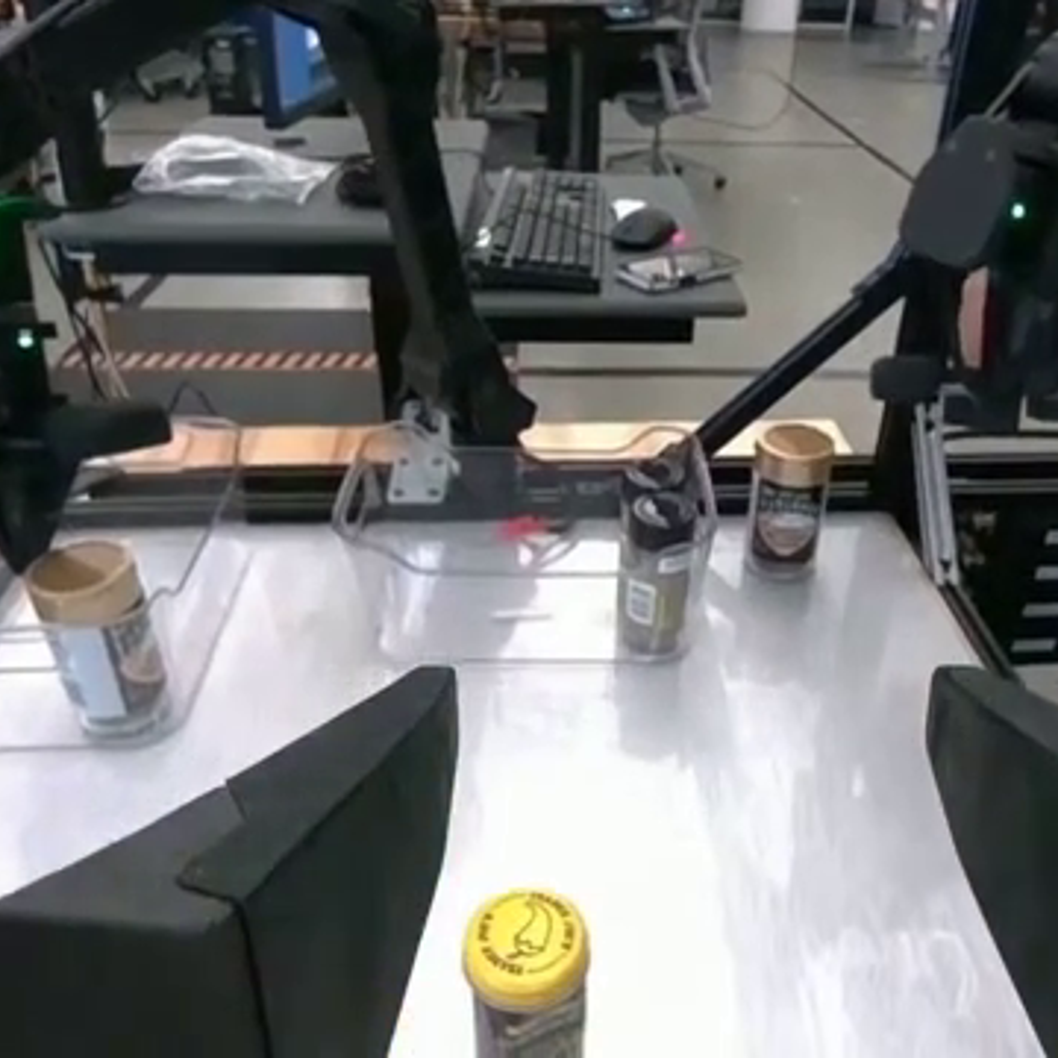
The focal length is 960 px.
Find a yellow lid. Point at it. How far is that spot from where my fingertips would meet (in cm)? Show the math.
Where the fingertips would meet: at (699, 704), depth ≈ 11.0 cm
Yellow lid: at (527, 938), depth ≈ 37.1 cm
Ahead = object depth − fingertip depth = 37.1 − 11.0 = 26.1 cm
Right of the fingertips ≈ -4.3 cm
Down from the fingertips ≈ 13.7 cm
Distance = √(ahead² + right² + down²) = √(26.1² + (-4.3)² + 13.7²) = 29.8 cm
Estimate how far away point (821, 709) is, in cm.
64.1
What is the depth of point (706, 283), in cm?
118.7
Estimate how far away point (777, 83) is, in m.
5.269
